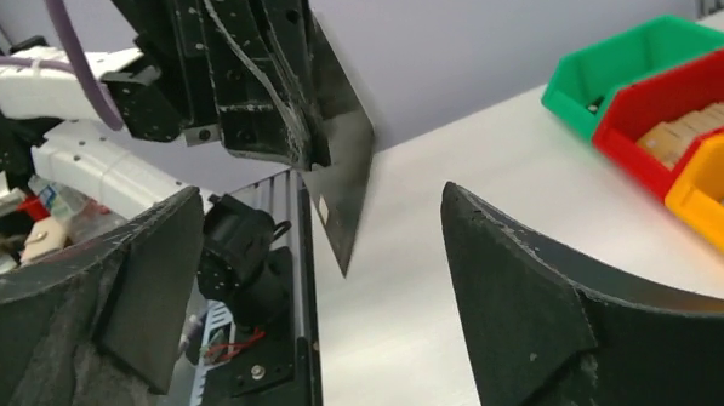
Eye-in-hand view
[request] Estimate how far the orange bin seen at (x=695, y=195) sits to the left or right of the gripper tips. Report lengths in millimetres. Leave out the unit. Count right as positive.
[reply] +312
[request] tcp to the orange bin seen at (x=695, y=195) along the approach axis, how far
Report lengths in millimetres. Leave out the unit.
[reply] 135
